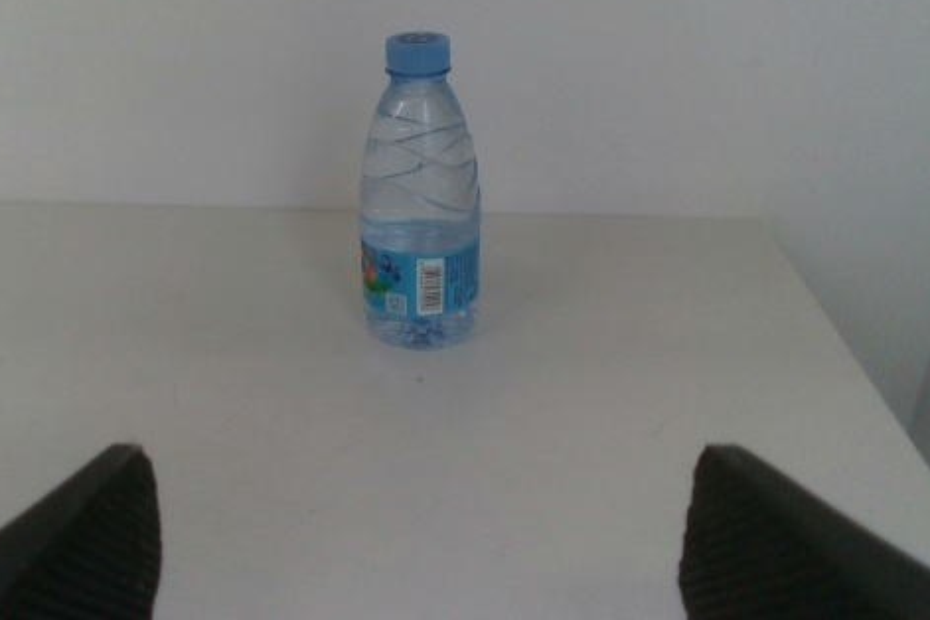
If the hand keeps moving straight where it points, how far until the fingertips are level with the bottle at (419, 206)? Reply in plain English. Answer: About 33.8 centimetres along the axis.
